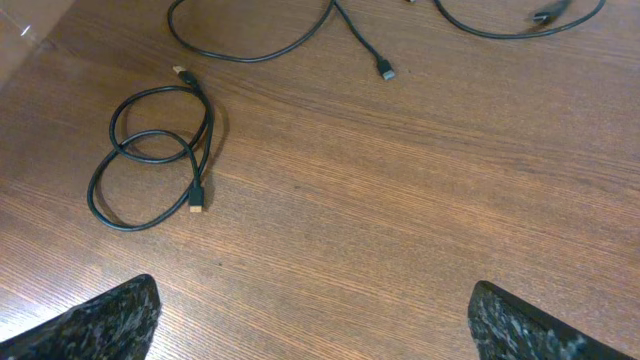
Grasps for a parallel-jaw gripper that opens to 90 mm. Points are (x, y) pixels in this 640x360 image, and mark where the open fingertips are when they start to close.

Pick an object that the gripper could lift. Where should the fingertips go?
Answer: [[163, 173], [220, 128]]

